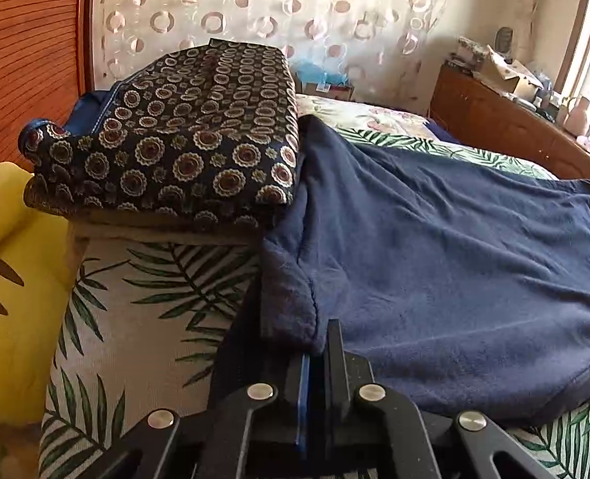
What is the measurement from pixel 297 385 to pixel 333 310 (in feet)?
0.273

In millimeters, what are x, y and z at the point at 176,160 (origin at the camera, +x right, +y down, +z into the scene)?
(-63, -42, 159)

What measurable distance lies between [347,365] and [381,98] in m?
2.244

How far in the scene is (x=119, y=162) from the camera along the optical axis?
0.495ft

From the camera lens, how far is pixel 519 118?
1.322 meters

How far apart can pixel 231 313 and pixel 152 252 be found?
0.245 feet

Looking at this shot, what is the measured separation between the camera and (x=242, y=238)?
0.210 meters

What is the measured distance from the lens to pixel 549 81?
4.408 ft

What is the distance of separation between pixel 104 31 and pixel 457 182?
2.173 metres

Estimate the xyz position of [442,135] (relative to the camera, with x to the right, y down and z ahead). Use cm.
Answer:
(65.7, -47.7, 130.3)

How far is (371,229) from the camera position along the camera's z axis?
22.4 cm

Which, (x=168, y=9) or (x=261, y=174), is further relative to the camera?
(x=168, y=9)

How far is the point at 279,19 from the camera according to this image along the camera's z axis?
5.335 ft

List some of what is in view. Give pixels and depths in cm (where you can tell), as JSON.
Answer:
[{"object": "wooden wardrobe", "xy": [14, 32]}, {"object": "dark blue fleece garment", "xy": [457, 266], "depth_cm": 21.6}, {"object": "leaf-print bed cover", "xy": [144, 308], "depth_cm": 17.3}]

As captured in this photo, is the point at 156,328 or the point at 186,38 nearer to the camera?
the point at 156,328

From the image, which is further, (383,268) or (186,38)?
(186,38)

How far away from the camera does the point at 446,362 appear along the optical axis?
146 mm

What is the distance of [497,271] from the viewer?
21.8 centimetres
